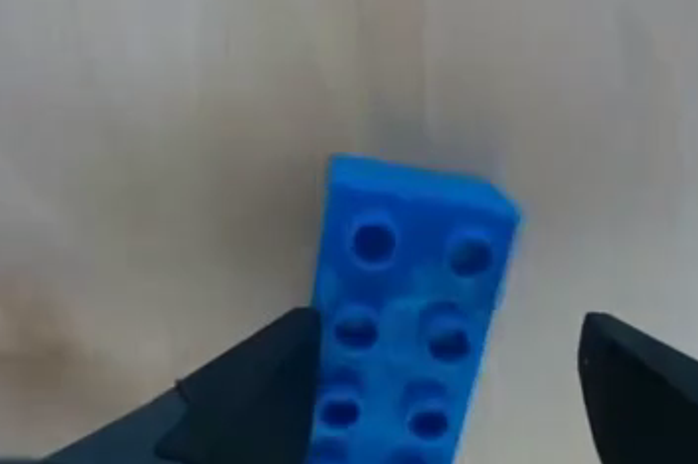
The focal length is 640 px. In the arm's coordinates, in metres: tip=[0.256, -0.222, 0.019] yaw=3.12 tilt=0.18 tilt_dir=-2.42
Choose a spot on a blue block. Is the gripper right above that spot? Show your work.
Blue block: at (416, 224)
Spot straight below the gripper: (444, 340)
Offset right in the image ≈ -0.005 m
Offset up in the image ≈ 0.021 m
Image right, in the arm's axes = (cos(yaw), sin(yaw)) = (cos(3.12), sin(3.12)) = (-1.000, 0.022)
Image up, in the arm's axes = (-sin(yaw), cos(yaw)) = (-0.022, -1.000)
Move = offset right × image right + offset up × image up = -0.005 × (-1.000, 0.022) + 0.021 × (-0.022, -1.000) = (0.005, -0.021) m
Goal = tip + move = (0.256, -0.222) + (0.005, -0.021) = (0.261, -0.243) m
Length of the move = √(0.005² + (-0.021)²) = 0.022 m
Lined up (within 0.02 m)? 0.022 ≥ 0.02, so no
